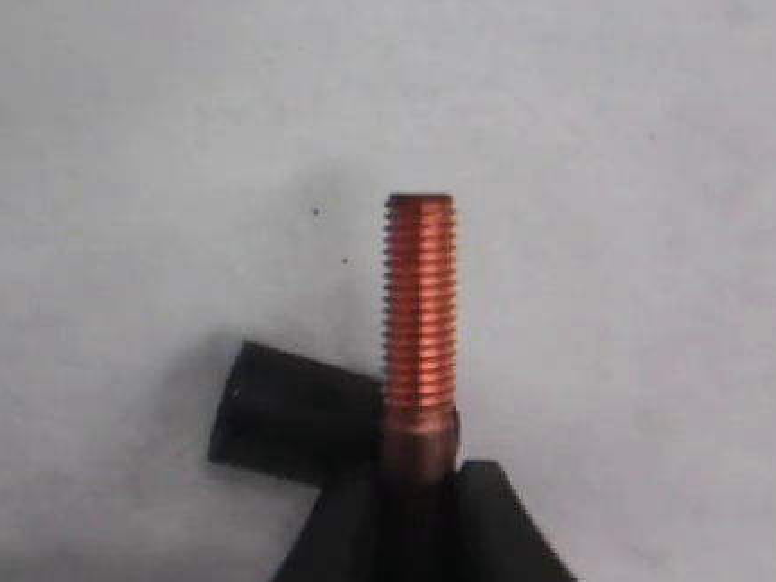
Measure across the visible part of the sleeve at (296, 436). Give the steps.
Physical size ~ 1.8 cm
Edges: (286, 478), (314, 361)
Size in pixels = sqrt((314 - 286)**2 + (478 - 361)**2) = 120 px
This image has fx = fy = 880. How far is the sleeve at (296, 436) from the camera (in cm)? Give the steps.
Distance from the camera = focal length * physical size / size in pixels = 880 * 1.8 / 120 = 13.2 cm
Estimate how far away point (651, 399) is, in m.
0.151
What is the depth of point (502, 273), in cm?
14.4
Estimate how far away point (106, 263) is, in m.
0.132
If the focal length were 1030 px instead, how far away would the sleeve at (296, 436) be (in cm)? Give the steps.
Distance from the camera = focal length * physical size / size in pixels = 1030 * 1.8 / 120 = 15.4 cm
